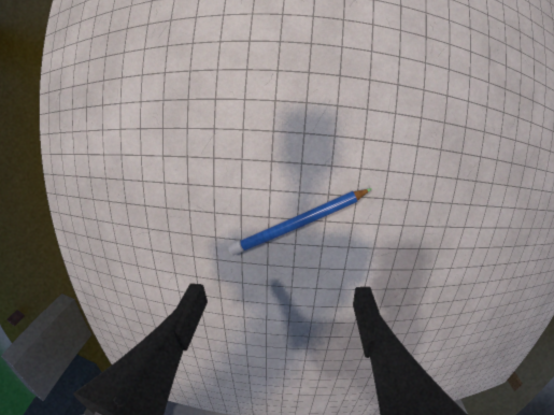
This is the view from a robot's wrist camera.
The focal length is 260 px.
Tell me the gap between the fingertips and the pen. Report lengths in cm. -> About 7.5 cm straight-line.
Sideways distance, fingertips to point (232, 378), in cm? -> Looks like 7.0 cm left.
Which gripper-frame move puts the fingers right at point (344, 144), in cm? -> Estimate: 3.9 cm right, 5.6 cm up and 8.4 cm forward.
